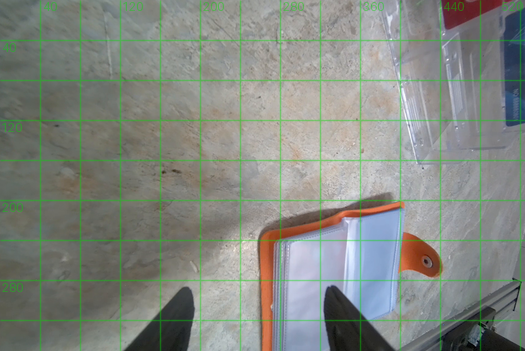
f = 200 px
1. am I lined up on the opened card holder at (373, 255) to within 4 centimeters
no
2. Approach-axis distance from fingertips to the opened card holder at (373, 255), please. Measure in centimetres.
6.5 centimeters
